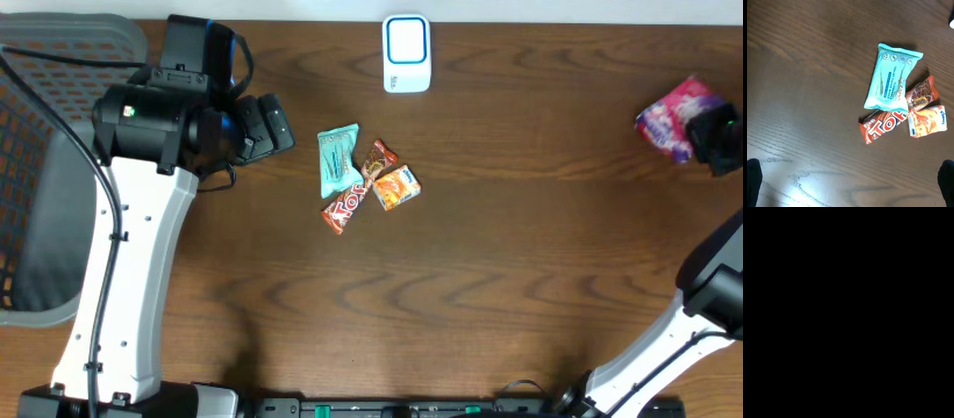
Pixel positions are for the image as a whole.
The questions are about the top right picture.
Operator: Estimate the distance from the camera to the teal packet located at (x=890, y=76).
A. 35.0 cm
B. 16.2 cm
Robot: A. 35.0 cm
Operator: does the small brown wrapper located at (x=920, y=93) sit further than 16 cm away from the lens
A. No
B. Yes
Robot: B. Yes
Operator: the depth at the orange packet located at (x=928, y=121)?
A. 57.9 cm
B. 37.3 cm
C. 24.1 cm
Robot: B. 37.3 cm
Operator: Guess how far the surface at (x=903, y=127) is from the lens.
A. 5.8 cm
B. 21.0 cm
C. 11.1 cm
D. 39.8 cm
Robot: D. 39.8 cm
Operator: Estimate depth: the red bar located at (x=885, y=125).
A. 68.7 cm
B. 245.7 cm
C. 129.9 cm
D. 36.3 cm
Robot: D. 36.3 cm
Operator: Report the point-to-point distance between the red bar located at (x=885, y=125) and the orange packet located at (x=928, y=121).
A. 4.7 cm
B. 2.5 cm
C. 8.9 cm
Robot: C. 8.9 cm
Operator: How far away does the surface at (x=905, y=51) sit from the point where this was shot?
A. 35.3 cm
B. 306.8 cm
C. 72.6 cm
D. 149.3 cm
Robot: A. 35.3 cm
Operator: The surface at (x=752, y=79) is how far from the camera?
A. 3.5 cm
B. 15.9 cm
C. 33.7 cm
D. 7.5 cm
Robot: C. 33.7 cm
